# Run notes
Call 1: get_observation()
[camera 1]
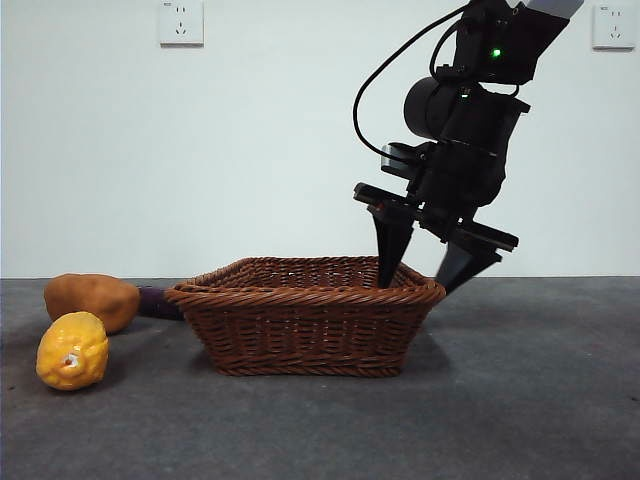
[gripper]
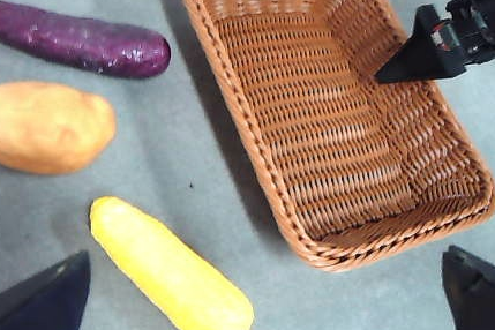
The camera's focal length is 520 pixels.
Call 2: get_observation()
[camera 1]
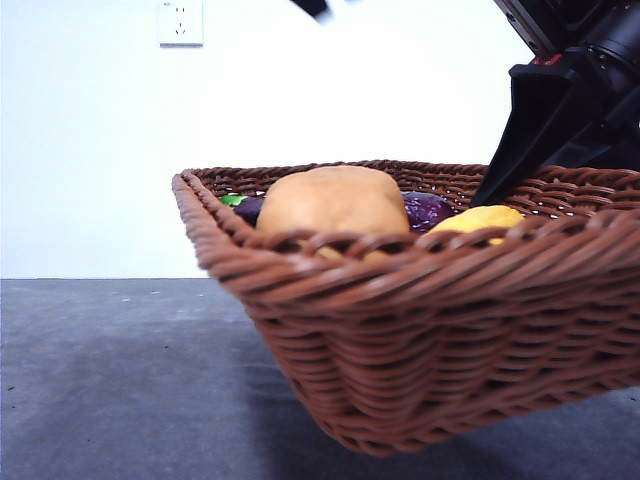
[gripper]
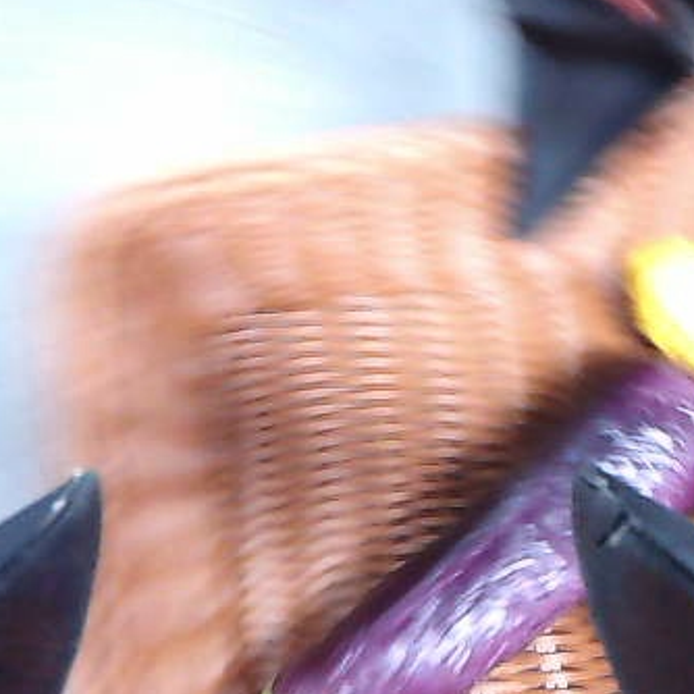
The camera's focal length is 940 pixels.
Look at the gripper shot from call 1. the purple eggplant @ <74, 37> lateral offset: left 15 cm
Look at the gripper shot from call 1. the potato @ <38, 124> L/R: left
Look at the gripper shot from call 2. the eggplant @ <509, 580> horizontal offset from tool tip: right 4 cm
